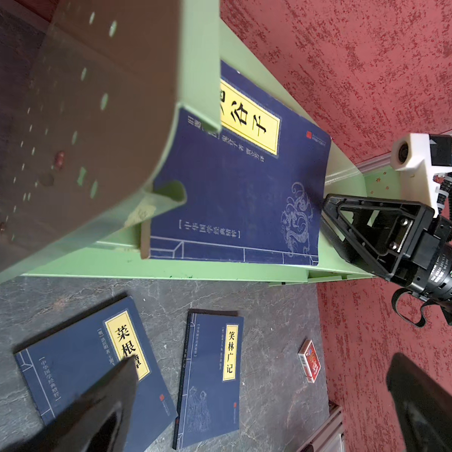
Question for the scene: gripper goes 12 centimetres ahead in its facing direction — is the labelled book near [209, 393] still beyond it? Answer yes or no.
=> yes
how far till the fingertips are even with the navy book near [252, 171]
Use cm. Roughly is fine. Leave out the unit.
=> 12
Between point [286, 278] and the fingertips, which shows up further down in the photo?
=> the fingertips
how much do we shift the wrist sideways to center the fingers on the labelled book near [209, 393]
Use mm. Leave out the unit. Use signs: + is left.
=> 91
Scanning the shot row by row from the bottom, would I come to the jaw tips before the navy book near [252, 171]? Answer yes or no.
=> yes
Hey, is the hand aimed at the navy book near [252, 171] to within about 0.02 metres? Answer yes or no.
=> no
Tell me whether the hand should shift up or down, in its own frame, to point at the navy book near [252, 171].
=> up
